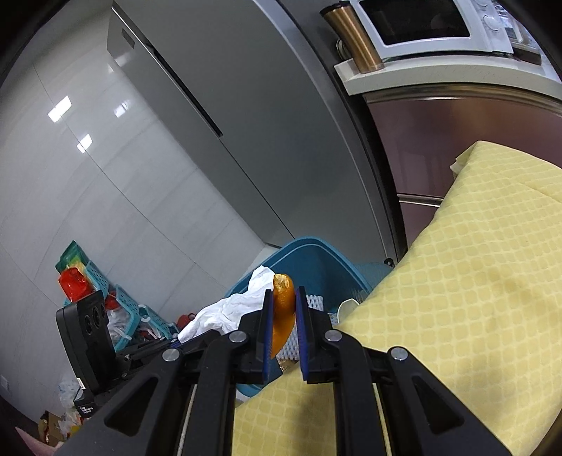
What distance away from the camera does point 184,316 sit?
1237 millimetres

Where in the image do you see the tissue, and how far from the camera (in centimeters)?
[232, 309], 19.5 centimeters

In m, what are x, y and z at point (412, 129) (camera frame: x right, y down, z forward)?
(0.308, -0.270, 0.391)

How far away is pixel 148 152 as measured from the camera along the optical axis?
92.3 centimetres

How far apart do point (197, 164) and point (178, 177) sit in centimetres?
12.8

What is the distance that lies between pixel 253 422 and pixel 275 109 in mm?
610

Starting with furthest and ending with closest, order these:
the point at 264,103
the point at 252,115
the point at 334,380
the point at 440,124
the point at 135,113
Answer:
1. the point at 135,113
2. the point at 252,115
3. the point at 264,103
4. the point at 440,124
5. the point at 334,380

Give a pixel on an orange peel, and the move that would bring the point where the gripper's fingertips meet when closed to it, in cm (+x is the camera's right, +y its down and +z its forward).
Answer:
[283,309], offset (-0.1, 0.1, -1.2)

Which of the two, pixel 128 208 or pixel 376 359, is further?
pixel 128 208

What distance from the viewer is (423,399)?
0.044 meters

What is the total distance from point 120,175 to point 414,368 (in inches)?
49.88

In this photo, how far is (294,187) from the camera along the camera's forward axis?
74.4cm

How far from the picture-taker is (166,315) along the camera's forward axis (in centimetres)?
117.3

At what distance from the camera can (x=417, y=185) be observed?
0.514m

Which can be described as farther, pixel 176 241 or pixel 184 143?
pixel 176 241

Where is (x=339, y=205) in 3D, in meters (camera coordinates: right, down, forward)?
(0.183, -0.121, 0.676)

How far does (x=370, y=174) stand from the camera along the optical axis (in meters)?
0.550

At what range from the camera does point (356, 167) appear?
0.501 metres

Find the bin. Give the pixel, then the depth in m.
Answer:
[316,256], 0.329 m

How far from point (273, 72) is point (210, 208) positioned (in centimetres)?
96.0
